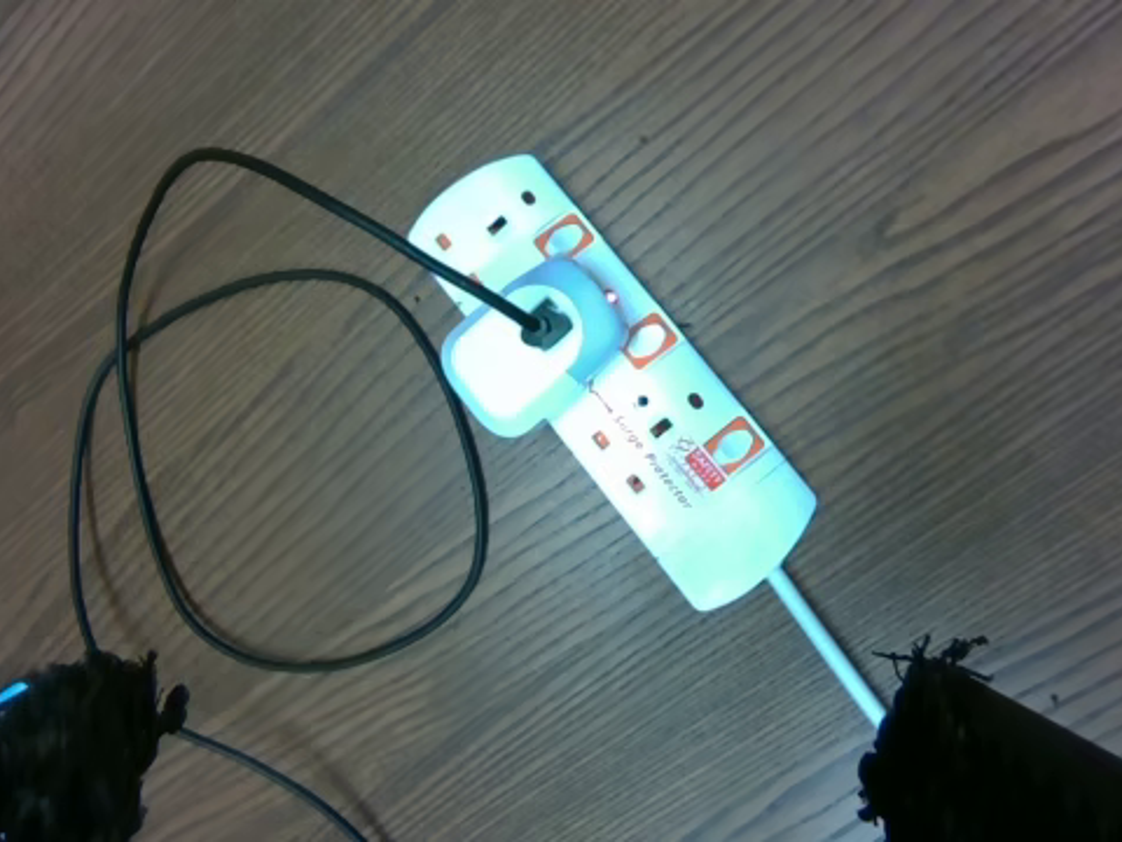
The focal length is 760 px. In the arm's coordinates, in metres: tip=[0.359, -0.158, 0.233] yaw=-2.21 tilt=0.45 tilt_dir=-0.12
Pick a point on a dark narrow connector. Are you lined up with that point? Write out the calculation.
Dark narrow connector: at (543, 337)
Going straight down, the gripper lands at: (655, 485)
Error right in the picture: about -0.037 m
Error up in the picture: about 0.056 m
Picture right, in the arm's axes = (cos(yaw), sin(yaw)) = (cos(-2.21), sin(-2.21)) = (-0.597, -0.803)
Picture up, in the arm's axes = (-sin(yaw), cos(yaw)) = (0.803, -0.597)
Move = error right * picture right + error up * picture up = -0.037 * (-0.597, -0.803) + 0.056 * (0.803, -0.597) = (0.067, -0.004) m
New position = tip + move = (0.359, -0.158) + (0.067, -0.004) = (0.426, -0.162) m
Distance to move = sqrt(0.067^2 + (-0.004)^2) = 0.067 m
Lined up (within 0.02 m)? 0.067 >= 0.02, so no
